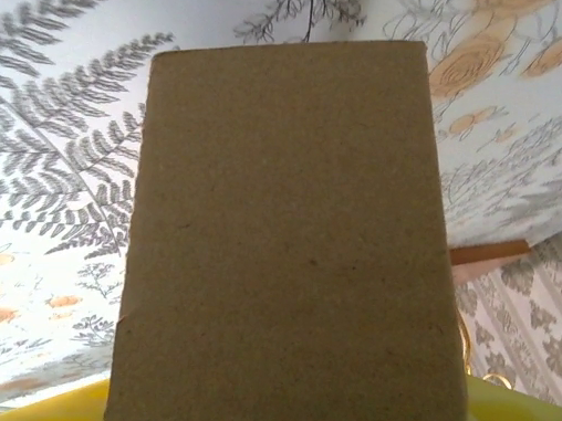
point (170, 210) distance from viewpoint: 67 mm
point (103, 316) / point (128, 198) distance: 157 mm
depth reading for point (399, 246): 64 mm
nearer to lens (point (103, 316) / point (128, 198)): Point (128, 198)
distant one of point (193, 147), point (532, 93): Point (532, 93)
distance camera to point (295, 174): 68 mm
